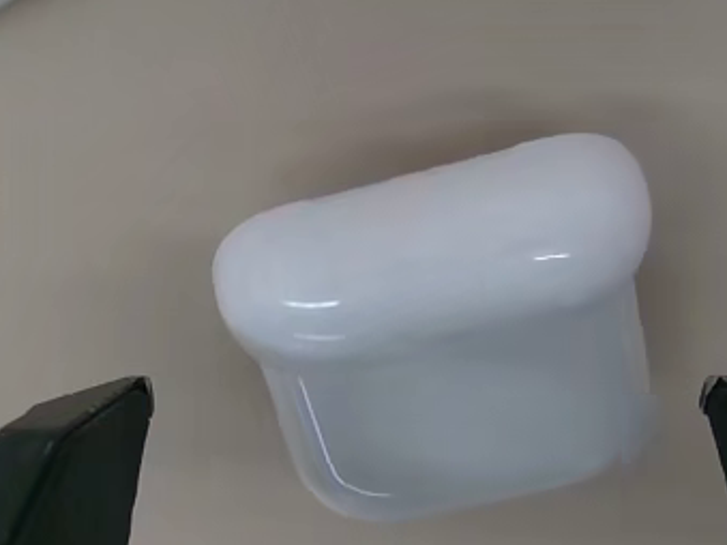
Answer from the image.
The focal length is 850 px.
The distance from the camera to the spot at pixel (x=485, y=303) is 9.7 centimeters.
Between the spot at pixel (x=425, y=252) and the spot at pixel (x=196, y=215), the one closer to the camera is the spot at pixel (x=425, y=252).
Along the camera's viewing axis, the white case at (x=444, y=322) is 9.6 centimeters out.
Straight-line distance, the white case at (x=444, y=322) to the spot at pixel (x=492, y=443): 2.1 centimeters.
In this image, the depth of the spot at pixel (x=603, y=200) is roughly 9.5 centimeters.
